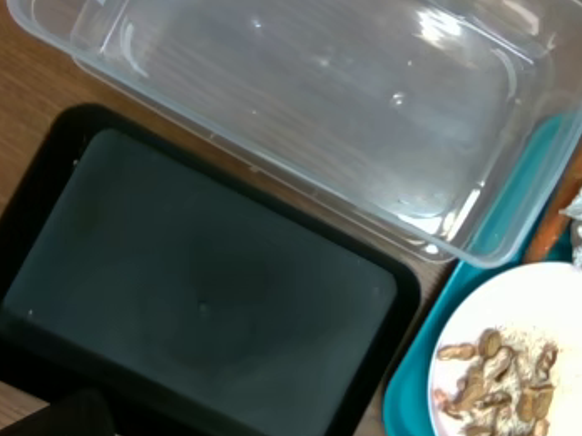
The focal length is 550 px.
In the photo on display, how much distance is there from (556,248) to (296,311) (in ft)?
0.66

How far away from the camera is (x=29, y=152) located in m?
0.41

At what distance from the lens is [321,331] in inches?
15.77

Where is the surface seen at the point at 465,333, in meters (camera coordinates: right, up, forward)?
(0.131, -0.087, 0.391)

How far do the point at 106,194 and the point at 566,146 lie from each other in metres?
0.31

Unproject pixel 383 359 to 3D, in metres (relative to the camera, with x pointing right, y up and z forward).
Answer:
(0.069, -0.105, 0.394)

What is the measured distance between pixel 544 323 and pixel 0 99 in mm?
425

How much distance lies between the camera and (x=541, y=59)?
1.295 ft

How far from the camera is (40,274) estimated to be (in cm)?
40.8

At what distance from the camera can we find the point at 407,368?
392 millimetres

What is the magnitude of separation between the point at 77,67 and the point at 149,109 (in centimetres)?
5.8

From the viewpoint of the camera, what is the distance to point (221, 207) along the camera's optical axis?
40.6 cm

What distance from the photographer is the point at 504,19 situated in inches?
15.38

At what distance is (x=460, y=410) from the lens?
0.39 m

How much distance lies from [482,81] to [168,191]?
0.814ft

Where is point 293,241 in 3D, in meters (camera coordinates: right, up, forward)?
(0.003, -0.017, 0.403)

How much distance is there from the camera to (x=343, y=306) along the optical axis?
40.1 cm

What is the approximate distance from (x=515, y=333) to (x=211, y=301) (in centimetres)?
22.7
